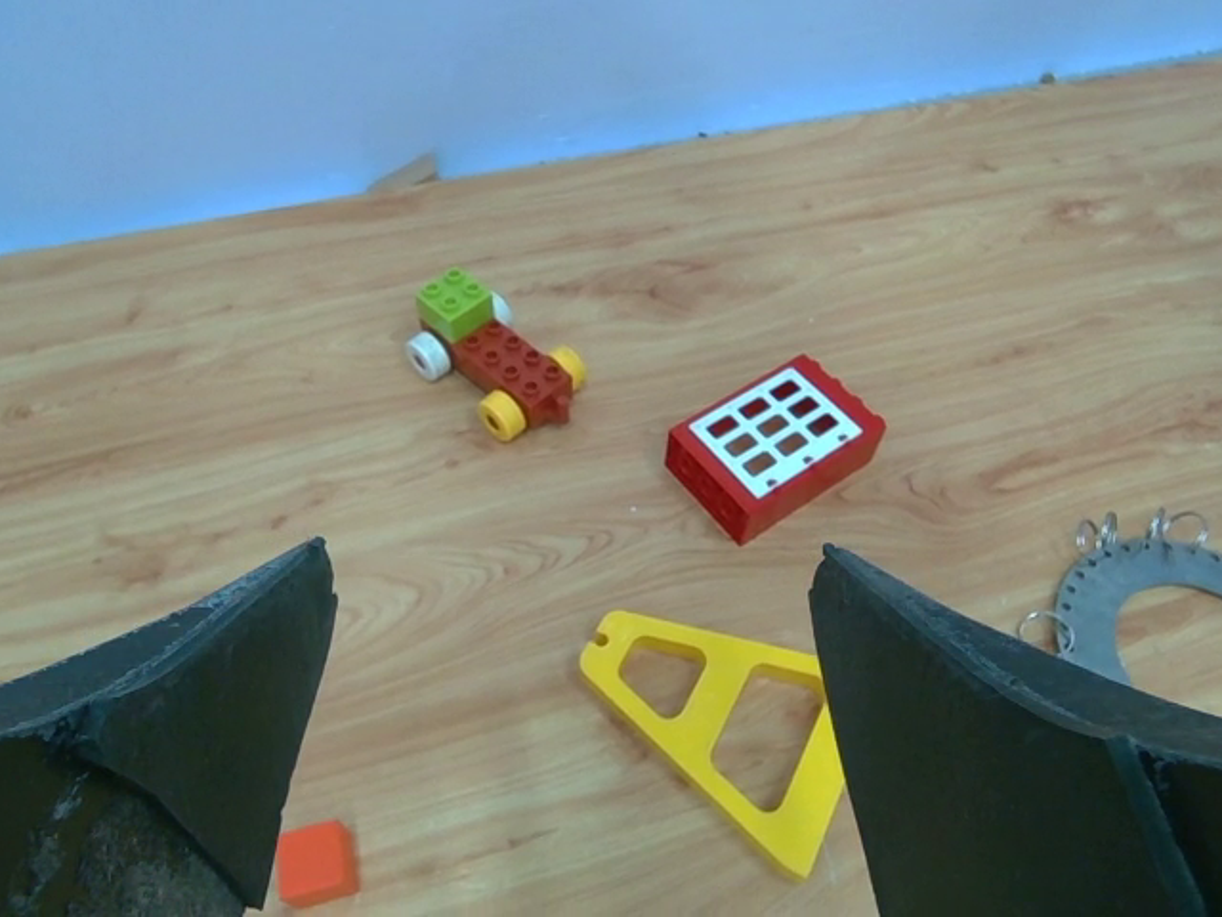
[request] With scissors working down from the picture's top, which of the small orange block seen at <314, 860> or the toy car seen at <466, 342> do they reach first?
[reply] The toy car.
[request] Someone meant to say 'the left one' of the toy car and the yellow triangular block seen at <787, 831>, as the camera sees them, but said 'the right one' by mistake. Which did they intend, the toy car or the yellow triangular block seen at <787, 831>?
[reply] The toy car.
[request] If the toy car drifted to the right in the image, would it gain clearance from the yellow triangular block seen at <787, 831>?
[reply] No.
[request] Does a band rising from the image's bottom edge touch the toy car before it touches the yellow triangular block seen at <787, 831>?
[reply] No.
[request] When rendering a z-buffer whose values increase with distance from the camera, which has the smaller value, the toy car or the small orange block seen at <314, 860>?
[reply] The small orange block.
